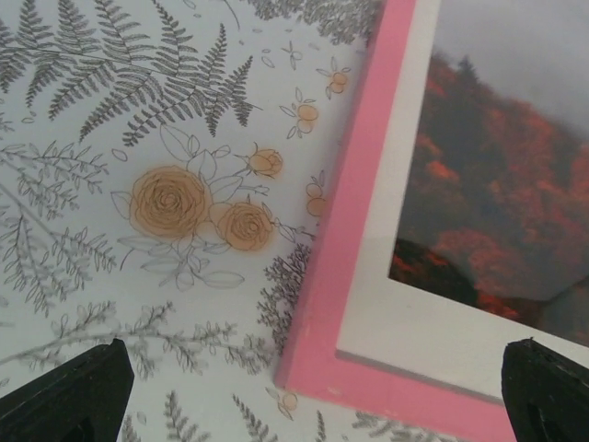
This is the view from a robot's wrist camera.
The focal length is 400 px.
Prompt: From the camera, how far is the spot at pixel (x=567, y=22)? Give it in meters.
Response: Roughly 0.325 meters.

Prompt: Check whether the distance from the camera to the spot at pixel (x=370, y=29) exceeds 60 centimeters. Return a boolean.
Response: False

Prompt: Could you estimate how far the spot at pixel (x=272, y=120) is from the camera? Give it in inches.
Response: I'd estimate 9.3 inches.

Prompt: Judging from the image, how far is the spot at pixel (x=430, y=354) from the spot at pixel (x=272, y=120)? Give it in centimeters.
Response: Close to 15.8 centimeters.

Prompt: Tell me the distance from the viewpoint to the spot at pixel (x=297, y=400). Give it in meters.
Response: Its depth is about 0.196 meters.

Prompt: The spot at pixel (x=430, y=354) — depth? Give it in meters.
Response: 0.207 meters, roughly.

